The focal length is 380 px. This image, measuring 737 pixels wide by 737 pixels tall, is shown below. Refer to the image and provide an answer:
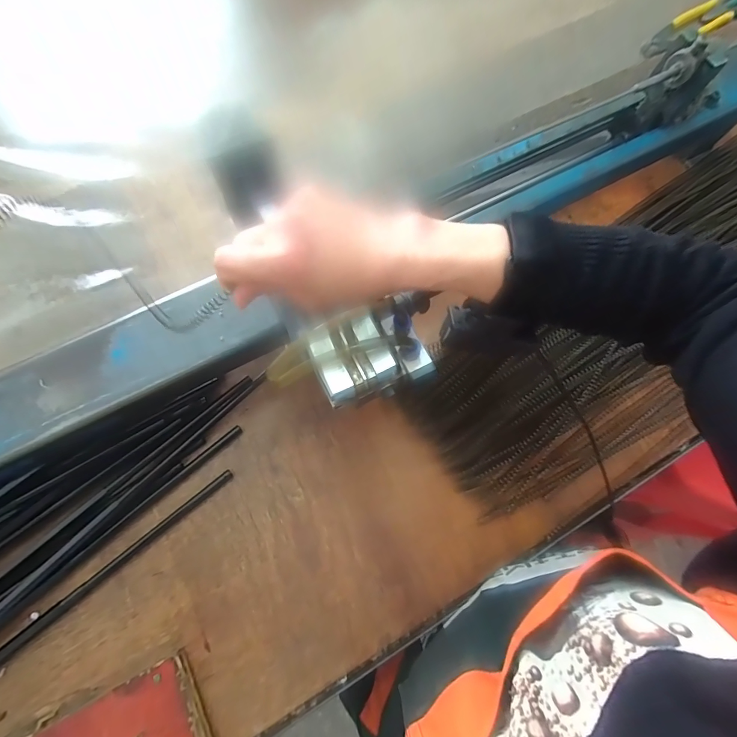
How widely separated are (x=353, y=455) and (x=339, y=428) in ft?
0.103

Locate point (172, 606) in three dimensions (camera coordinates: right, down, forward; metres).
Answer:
(-0.183, 0.222, 0.352)

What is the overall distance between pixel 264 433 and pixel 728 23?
35.45 inches

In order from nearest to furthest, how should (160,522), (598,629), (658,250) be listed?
(598,629)
(658,250)
(160,522)

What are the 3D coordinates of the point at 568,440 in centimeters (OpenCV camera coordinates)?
(21.0, 7.5, 39.4)

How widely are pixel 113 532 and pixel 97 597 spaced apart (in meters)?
0.057

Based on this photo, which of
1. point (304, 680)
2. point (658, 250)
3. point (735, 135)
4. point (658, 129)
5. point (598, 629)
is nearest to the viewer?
point (598, 629)

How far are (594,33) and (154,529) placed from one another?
2.914 feet

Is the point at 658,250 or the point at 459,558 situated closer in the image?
the point at 658,250

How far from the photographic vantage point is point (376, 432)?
0.403 metres

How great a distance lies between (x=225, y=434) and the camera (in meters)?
0.396

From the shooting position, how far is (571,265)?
0.782 ft

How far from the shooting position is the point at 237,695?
33.4 centimetres

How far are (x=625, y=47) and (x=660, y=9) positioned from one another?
10.6cm

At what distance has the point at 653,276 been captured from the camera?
233 millimetres

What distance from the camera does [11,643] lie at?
33.5 cm

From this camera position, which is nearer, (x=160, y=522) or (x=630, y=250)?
(x=630, y=250)

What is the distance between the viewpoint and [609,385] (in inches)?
16.16

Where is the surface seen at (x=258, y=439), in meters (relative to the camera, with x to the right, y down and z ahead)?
(-0.116, 0.074, 0.396)

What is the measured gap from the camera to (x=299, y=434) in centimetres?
40.0

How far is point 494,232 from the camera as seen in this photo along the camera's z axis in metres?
0.254

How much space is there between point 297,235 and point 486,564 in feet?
1.140
